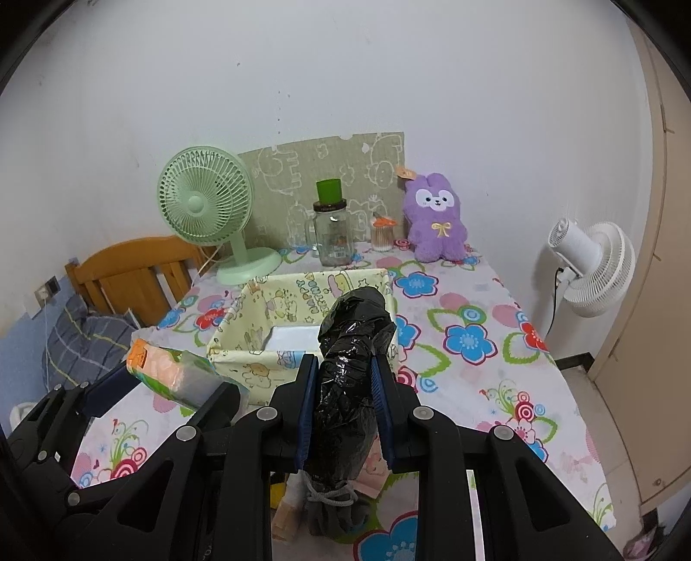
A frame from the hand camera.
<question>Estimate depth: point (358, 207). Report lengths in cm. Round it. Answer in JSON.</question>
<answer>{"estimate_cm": 66}</answer>
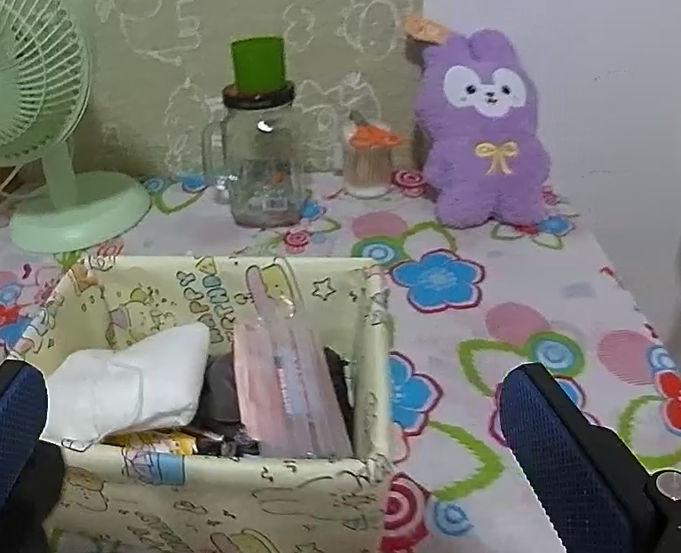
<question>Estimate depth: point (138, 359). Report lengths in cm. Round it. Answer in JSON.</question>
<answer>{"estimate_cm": 26}</answer>
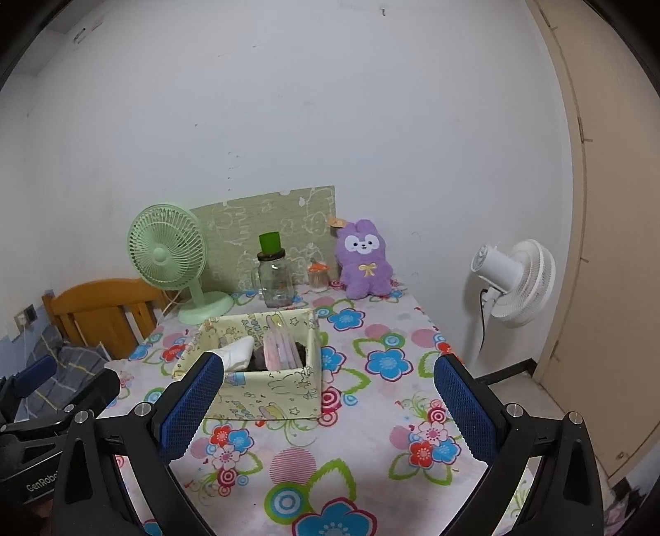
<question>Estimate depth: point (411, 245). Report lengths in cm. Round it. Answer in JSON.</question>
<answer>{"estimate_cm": 76}</answer>
